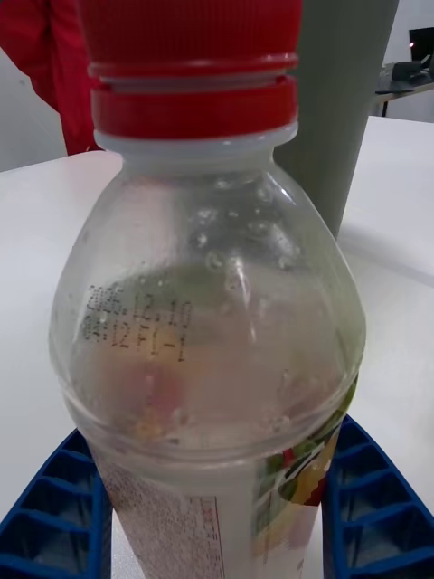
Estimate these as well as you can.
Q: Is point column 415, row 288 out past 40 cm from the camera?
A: no
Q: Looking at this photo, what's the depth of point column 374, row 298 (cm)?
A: 31.7 cm
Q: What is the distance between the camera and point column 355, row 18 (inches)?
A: 7.8 in
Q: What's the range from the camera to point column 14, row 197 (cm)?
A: 59.3 cm
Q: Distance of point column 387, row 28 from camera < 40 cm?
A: yes
